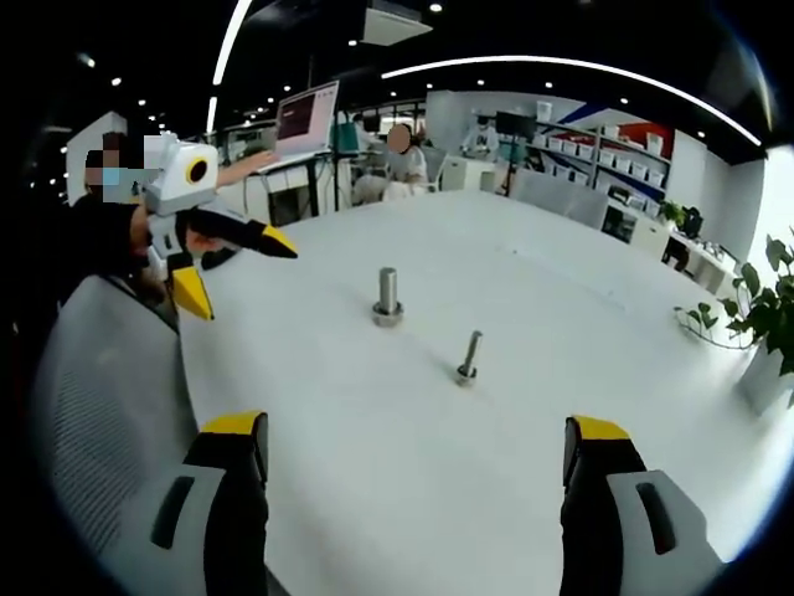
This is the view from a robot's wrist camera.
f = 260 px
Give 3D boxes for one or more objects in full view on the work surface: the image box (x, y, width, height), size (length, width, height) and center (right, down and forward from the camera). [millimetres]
silver metal bolt: [458, 330, 25, 56]; [15, 10, 57]; [65, 57, 220] mm

